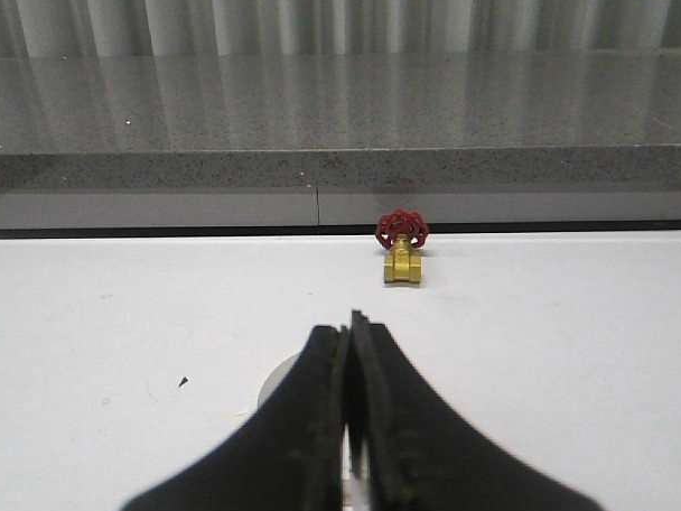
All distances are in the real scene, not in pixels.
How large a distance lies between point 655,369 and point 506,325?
106mm

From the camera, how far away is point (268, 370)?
409 mm

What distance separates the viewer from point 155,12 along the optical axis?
1.074 meters

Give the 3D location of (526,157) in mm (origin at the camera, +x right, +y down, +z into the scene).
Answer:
(184, -97, 539)

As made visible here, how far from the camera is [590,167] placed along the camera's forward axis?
542 mm

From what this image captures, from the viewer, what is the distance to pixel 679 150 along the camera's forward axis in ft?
1.731

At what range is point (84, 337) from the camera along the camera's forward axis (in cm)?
45.3

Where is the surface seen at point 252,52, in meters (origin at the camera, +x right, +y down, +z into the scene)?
(-0.181, -0.419, 1.124)

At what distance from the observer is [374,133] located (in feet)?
1.944

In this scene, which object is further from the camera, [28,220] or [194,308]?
[28,220]

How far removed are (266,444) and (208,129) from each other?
1.960 feet

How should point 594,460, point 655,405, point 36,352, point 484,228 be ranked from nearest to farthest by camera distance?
point 594,460 → point 655,405 → point 36,352 → point 484,228

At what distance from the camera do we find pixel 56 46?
113.1cm

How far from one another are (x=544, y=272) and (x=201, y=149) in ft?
1.181

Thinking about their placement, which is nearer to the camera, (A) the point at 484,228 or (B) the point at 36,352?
(B) the point at 36,352

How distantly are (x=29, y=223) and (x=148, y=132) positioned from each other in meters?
0.162

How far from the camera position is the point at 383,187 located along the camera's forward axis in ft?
1.867

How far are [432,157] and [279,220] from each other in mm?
178

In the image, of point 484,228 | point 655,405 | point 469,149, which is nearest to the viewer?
point 655,405

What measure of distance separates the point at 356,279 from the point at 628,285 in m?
0.242

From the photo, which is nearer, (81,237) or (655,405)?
(655,405)

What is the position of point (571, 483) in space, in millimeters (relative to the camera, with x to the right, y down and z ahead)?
(130, 128, 316)

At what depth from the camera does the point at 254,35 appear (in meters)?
1.111
